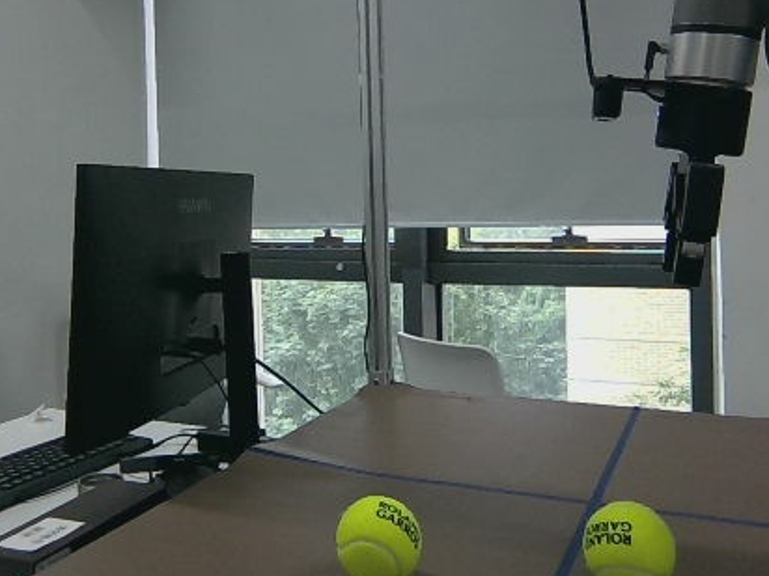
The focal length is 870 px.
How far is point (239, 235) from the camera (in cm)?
125.5
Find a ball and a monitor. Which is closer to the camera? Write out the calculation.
Ball: at (379, 534), depth ~ 70.3 cm
Monitor: at (159, 271), depth ~ 106.2 cm
Compare the depths: 70.3 < 106.2
Answer: ball
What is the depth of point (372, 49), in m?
1.74
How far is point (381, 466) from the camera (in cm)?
100.1
